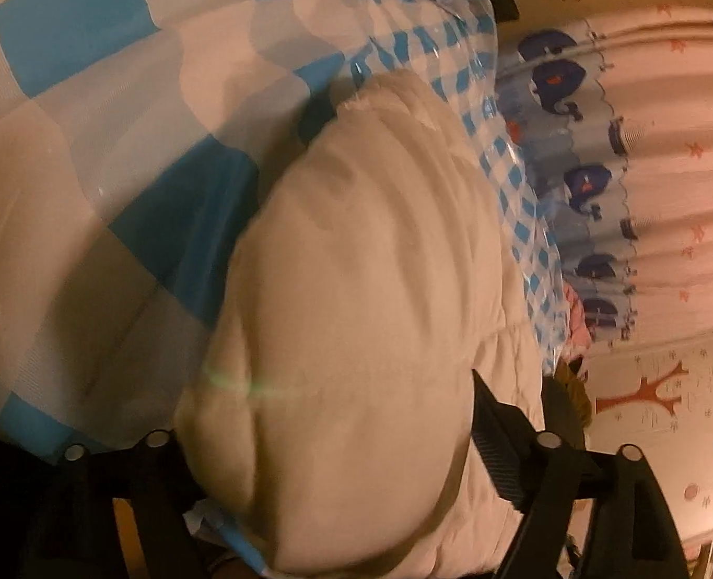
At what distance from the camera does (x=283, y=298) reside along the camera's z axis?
7.0 centimetres

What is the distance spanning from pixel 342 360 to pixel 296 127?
4.14 inches

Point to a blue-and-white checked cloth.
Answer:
(65, 131)

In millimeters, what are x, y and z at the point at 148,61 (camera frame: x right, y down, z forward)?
(-65, -72, 66)

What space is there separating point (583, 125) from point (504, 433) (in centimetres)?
122.8

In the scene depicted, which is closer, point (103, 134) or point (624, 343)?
point (103, 134)

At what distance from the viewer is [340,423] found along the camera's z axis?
69 mm

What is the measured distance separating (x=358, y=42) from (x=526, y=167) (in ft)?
3.706

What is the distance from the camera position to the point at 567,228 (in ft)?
3.682

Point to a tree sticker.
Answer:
(654, 392)

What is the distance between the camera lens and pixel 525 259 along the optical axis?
0.794 meters

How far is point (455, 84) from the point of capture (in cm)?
53.4

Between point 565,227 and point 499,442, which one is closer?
point 499,442

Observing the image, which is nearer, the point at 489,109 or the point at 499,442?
the point at 499,442

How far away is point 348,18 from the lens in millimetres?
176

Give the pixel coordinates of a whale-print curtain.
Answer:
(667,184)

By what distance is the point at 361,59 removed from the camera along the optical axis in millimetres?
213

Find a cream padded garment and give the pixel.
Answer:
(352, 314)

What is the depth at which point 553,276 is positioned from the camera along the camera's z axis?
99.2 cm

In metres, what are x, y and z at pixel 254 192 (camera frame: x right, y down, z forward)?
(-0.036, -0.034, 0.106)
